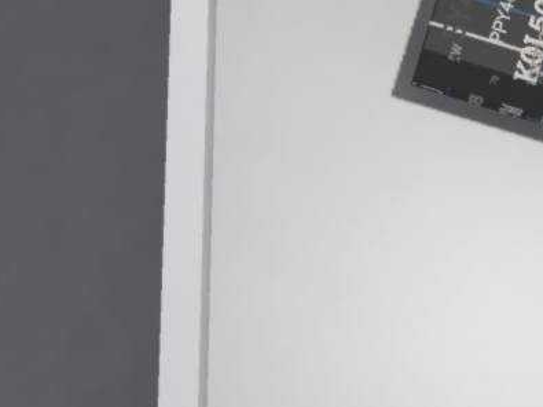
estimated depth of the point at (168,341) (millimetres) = 427
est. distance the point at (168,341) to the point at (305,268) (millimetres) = 237
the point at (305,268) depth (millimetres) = 661
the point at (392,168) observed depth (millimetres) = 673
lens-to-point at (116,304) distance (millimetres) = 652
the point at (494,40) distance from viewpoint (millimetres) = 649
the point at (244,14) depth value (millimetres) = 689
